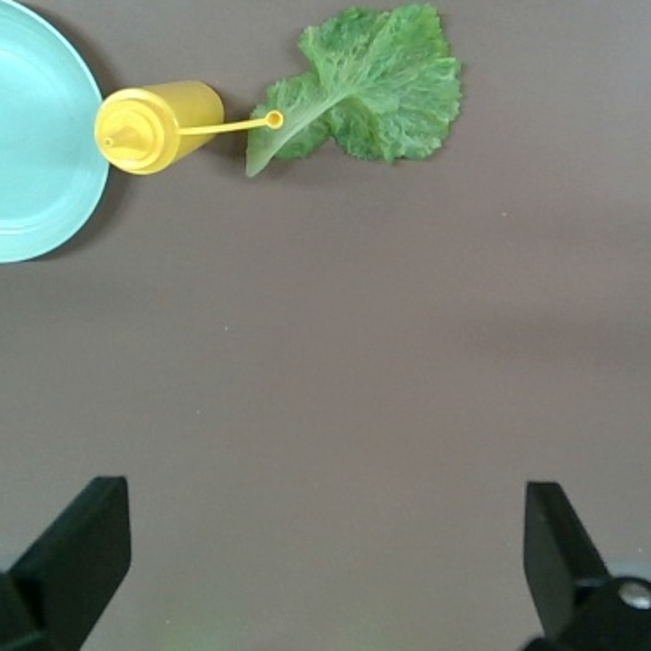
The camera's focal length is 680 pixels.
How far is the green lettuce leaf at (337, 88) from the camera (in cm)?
49.2
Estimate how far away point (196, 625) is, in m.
0.644
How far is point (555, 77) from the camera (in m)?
0.500
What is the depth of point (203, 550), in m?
0.620
